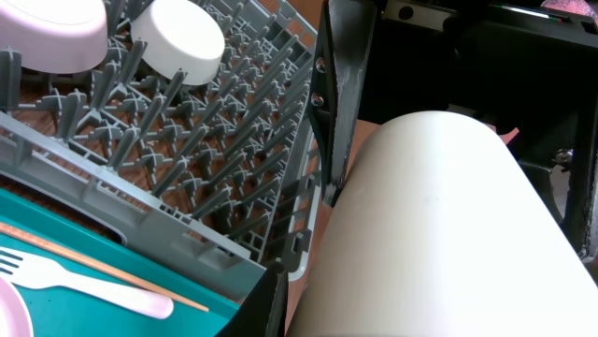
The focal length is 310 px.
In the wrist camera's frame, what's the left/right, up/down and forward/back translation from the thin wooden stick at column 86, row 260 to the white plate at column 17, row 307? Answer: 1.7 cm to the left, 2.1 cm down, 5.0 cm back
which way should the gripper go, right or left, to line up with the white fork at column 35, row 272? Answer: Left
